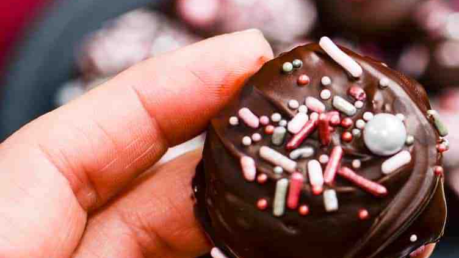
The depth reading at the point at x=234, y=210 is 22.0cm.
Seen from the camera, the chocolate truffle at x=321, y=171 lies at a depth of 21.5cm.
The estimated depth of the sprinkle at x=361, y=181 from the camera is 21.3cm.
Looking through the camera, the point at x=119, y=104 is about 23.6cm away.
